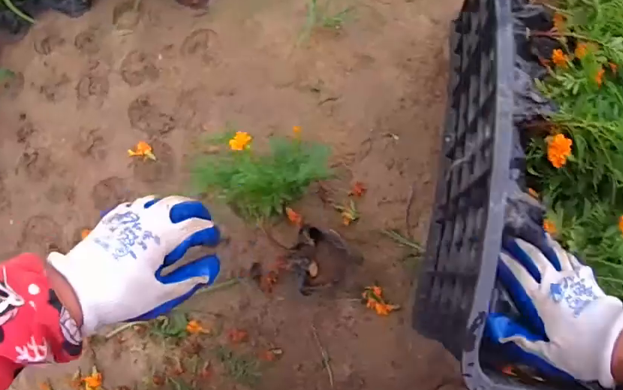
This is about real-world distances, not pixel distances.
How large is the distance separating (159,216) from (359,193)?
1.005 ft

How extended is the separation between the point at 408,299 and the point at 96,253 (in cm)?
38.5

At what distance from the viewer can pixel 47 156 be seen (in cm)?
62.6

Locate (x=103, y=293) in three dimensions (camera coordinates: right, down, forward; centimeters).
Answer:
(-13.5, 6.6, 27.5)

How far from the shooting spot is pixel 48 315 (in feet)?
0.803

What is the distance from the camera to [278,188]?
485mm

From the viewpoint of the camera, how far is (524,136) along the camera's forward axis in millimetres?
447

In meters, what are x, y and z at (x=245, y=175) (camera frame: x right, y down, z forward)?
(-0.070, -0.020, 0.484)

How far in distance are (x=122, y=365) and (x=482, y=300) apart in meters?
0.503

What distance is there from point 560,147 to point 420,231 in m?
0.215

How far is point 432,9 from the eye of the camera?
0.591 meters

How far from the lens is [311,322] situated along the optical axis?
0.560m

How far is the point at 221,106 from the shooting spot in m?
0.606

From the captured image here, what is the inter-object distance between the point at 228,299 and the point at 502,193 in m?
0.385

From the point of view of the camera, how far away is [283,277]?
568 mm

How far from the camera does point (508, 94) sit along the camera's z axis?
1.005ft

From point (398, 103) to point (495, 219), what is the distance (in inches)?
12.64

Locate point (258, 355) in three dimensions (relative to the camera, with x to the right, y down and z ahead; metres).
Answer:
(-0.062, 0.203, 0.556)
